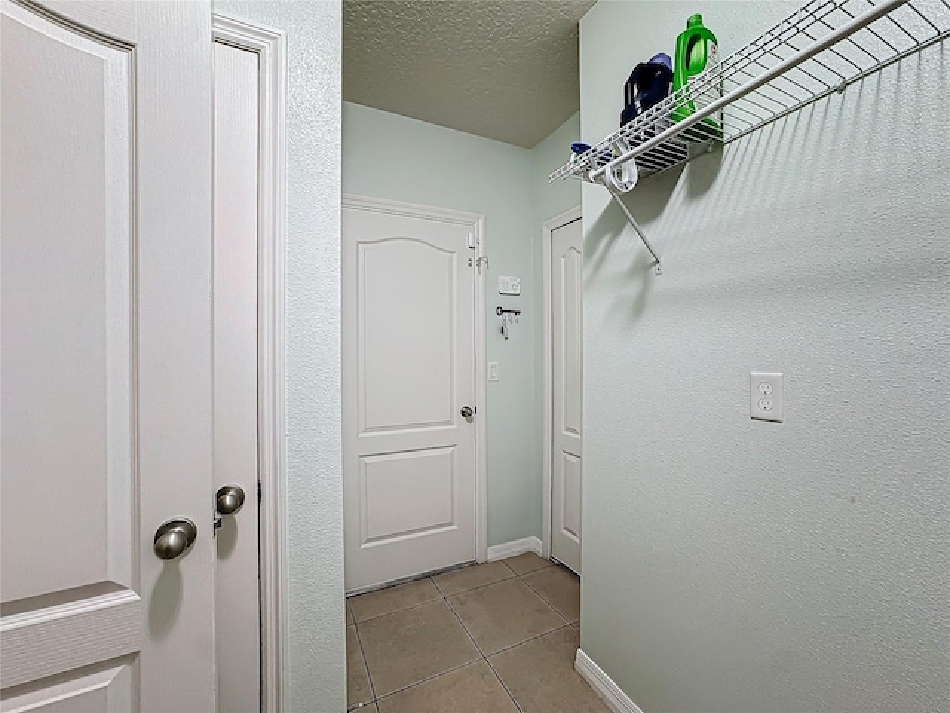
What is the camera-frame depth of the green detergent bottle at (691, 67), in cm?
104.4
